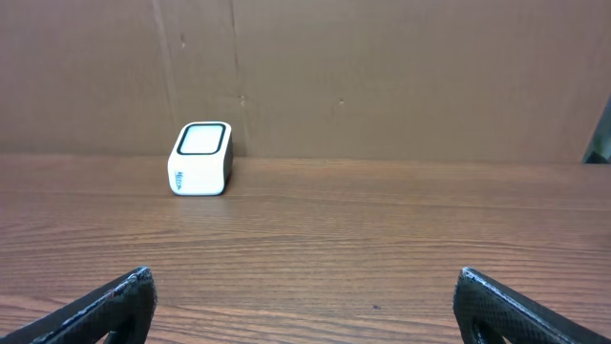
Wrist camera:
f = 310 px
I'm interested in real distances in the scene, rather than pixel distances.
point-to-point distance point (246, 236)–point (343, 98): 32 centimeters.
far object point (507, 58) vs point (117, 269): Point (507, 58).
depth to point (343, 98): 58 centimeters.
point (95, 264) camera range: 36 centimeters.
